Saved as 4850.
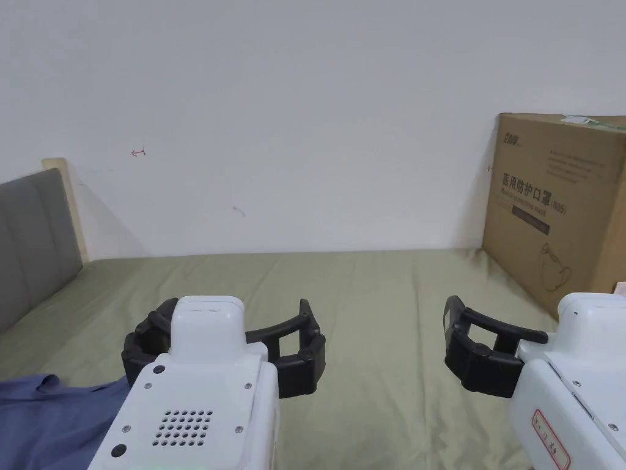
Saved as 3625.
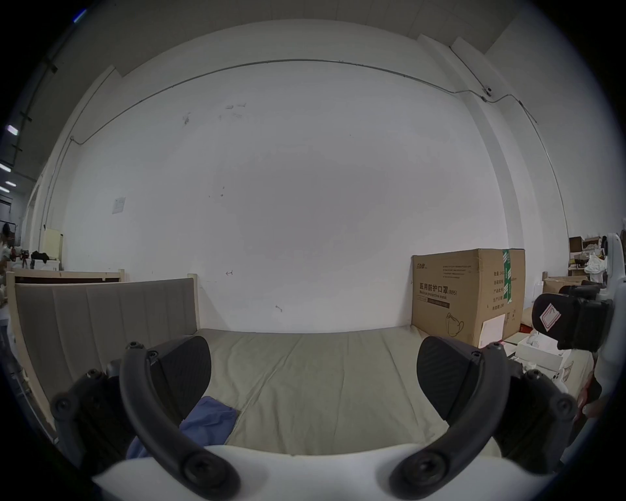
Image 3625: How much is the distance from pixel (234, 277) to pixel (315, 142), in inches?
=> 44.6 inches
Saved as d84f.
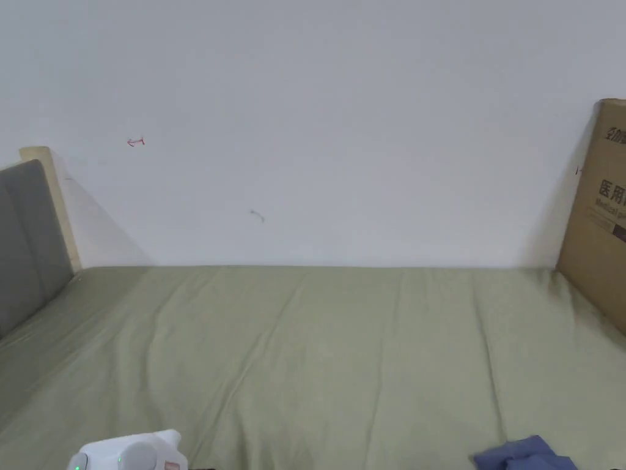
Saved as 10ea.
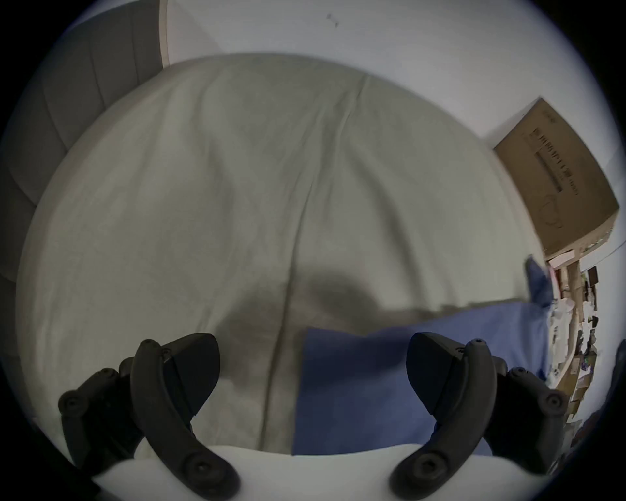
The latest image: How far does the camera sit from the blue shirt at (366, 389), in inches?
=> 3.3 inches
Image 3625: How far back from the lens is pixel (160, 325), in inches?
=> 26.4 inches
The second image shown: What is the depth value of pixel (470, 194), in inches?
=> 50.1 inches
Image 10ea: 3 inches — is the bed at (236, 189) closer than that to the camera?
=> no
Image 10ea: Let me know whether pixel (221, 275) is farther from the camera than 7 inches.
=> no
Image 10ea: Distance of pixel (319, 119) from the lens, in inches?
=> 7.2 inches
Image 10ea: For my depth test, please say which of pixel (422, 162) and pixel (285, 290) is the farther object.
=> pixel (422, 162)
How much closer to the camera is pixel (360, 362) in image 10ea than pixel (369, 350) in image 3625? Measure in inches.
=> 28.8 inches
